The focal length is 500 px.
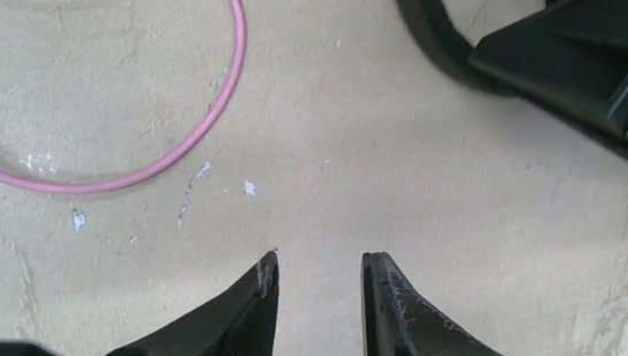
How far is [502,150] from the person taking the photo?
263 millimetres

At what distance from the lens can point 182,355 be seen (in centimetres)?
7.5

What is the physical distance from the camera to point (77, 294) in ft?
0.701

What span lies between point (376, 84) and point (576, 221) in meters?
0.144

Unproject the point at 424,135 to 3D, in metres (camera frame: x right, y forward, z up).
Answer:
(0.057, 0.251, 0.022)

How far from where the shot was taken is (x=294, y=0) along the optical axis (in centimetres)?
23.4

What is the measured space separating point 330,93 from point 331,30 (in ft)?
0.098

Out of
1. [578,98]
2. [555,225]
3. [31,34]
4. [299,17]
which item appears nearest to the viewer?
[578,98]

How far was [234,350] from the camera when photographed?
0.082 m

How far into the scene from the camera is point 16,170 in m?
0.208

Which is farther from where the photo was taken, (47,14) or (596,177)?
(596,177)

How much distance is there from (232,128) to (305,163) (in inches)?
1.45

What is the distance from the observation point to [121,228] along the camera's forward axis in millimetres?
217

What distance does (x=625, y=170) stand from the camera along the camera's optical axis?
28.4 cm

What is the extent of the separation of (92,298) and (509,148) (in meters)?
0.216

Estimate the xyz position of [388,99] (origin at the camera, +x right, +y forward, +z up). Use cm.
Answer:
(3.8, 24.6, 3.9)

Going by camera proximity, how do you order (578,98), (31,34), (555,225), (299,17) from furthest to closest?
(555,225)
(299,17)
(31,34)
(578,98)

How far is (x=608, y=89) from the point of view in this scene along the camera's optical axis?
15.8 cm

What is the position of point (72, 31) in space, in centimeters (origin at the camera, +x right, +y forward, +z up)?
(-9.9, 21.2, 6.0)

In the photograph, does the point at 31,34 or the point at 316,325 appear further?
the point at 316,325

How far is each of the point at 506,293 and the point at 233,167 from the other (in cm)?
16.2

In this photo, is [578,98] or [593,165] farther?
[593,165]
